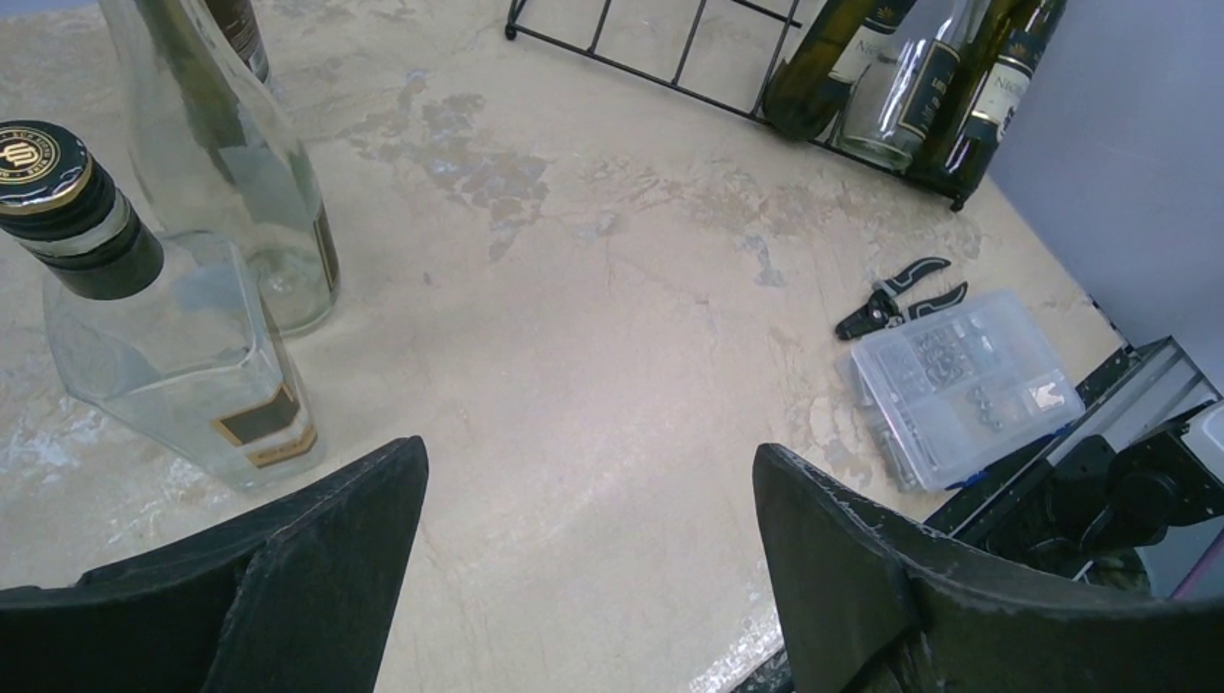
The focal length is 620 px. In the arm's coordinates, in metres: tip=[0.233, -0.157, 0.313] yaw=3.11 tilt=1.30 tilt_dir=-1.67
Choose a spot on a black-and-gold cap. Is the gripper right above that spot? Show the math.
Black-and-gold cap: at (57, 188)
Spot straight below the gripper: (490, 579)
Gap right in the picture ≈ -0.141 m
Gap up in the picture ≈ 0.066 m
Picture right, in the arm's axes = (cos(yaw), sin(yaw)) = (cos(3.11), sin(3.11)) = (-1.000, 0.032)
Picture up, in the arm's axes = (-sin(yaw), cos(yaw)) = (-0.032, -1.000)
Move = gap right × picture right + gap up × picture up = -0.141 × (-1.000, 0.032) + 0.066 × (-0.032, -1.000) = (0.139, -0.071) m
Goal = tip + move = (0.233, -0.157) + (0.139, -0.071) = (0.372, -0.228) m
Length of the move = √(0.139² + (-0.071)²) = 0.156 m
Lined up (within 0.02 m)? 0.156 ≥ 0.02, so no
